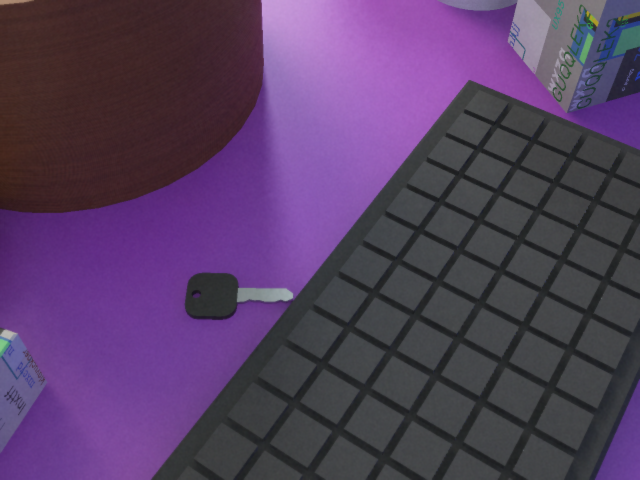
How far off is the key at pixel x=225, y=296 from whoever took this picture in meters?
0.326 m
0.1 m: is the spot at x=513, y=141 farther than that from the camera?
yes
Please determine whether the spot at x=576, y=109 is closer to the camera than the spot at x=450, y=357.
no
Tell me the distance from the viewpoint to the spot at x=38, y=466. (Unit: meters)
0.285 m
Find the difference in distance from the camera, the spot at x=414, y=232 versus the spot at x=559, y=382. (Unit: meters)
0.046 m
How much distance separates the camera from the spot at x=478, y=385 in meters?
0.286 m
